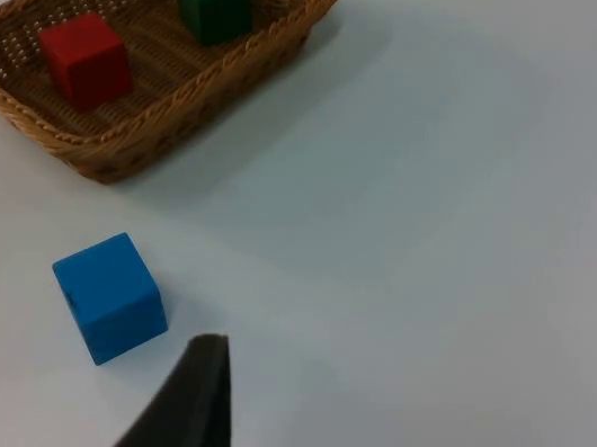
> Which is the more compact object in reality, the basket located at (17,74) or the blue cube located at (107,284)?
The blue cube
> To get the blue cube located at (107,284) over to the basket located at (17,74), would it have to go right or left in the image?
Left
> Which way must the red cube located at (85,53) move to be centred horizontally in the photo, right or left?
Right
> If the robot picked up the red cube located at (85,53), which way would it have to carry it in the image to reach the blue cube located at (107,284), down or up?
Down
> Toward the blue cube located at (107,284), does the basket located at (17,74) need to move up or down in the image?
Down
